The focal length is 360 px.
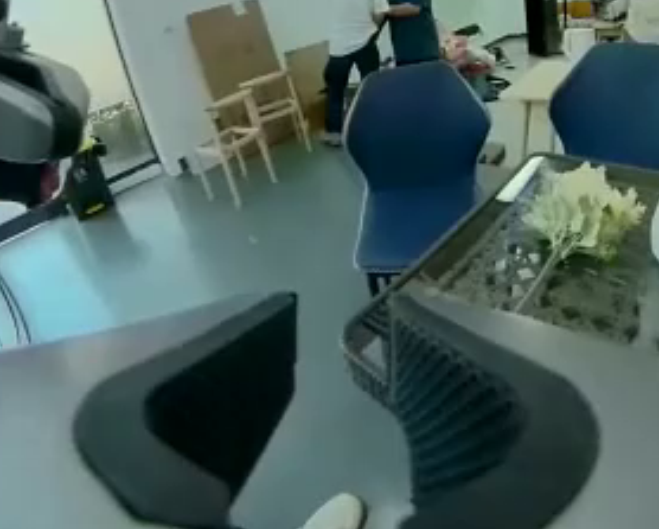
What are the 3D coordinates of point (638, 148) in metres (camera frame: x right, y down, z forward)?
(0.846, -0.245, 0.758)

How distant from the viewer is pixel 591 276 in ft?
1.537

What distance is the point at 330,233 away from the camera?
1.905 meters

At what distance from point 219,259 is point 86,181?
1.541 meters

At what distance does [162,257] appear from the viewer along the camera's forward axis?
6.797ft

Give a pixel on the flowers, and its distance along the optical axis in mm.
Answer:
(584,212), 440 mm

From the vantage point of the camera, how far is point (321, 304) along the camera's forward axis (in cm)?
157.1

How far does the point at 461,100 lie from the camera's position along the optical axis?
0.969 m

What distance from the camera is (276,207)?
2.230 metres

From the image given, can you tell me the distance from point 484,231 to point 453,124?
21.88 inches

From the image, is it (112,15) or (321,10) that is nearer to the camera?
(112,15)

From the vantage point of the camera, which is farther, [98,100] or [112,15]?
[98,100]

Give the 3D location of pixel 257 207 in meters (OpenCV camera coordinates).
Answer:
(-0.466, -0.348, 2.286)

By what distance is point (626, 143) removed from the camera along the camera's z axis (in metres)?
0.781

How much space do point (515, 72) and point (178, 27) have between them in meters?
4.039

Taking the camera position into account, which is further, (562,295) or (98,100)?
(98,100)

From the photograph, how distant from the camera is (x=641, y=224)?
0.496 metres

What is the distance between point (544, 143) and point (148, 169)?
332.4 centimetres
